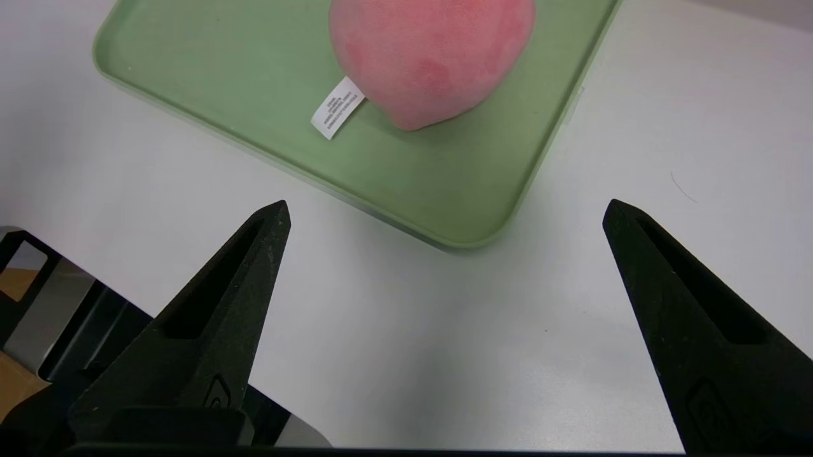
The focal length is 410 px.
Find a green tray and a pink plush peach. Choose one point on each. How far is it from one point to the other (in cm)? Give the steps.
Green tray: pixel (223, 83), depth ≈ 32.8 cm
Pink plush peach: pixel (432, 50), depth ≈ 22.4 cm
Offset in the image plane ≈ 16.3 cm
Depth offset = 32.8 - 22.4 = 10.4 cm
Straight-line distance = √(offset in the image plane² + depth offset²) = √(16.3² + 10.4²) = 19.3 cm
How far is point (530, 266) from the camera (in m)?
0.261
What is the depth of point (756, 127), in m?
0.254
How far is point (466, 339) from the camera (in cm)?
25.9
